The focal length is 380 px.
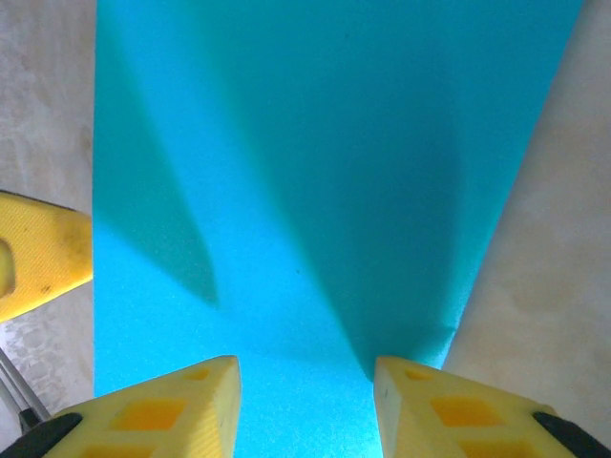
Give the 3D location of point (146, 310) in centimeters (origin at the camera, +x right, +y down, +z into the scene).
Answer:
(-4.6, 2.2, 10.8)

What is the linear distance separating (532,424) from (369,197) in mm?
52

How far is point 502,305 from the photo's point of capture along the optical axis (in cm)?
8.4

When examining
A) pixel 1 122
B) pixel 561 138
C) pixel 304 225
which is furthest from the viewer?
pixel 1 122

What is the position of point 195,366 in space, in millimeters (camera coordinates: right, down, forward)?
(-24, 30, 83)

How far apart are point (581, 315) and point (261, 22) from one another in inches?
3.58

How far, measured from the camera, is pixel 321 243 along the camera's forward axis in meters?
0.093

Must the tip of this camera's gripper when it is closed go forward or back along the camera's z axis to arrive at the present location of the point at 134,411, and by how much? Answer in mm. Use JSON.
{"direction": "back", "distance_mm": 26}

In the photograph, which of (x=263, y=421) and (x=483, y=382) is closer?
(x=483, y=382)

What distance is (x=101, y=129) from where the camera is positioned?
0.311 ft

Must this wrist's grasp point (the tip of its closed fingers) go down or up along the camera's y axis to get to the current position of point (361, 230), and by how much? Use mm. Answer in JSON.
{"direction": "up", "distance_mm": 36}

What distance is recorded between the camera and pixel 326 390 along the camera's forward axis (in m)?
0.102

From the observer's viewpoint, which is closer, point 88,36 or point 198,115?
point 198,115

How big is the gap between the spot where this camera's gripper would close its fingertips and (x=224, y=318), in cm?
2.8

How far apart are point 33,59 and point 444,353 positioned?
0.933 feet

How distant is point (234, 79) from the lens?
3.39 inches

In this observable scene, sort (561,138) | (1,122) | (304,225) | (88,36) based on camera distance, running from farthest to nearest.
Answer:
(1,122) → (88,36) → (304,225) → (561,138)

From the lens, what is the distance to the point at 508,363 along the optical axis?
0.085 m

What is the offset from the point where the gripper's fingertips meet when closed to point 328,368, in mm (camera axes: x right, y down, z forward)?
(6, 1, 7)

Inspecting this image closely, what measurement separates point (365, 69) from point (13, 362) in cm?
51.5

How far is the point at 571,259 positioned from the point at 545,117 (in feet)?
0.094

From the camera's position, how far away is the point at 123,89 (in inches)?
3.56

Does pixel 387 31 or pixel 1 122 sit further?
pixel 1 122

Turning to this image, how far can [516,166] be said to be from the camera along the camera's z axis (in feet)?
0.249

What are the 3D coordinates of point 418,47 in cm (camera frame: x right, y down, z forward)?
(2.3, -3.7, 7.5)

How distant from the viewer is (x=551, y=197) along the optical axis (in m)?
0.075
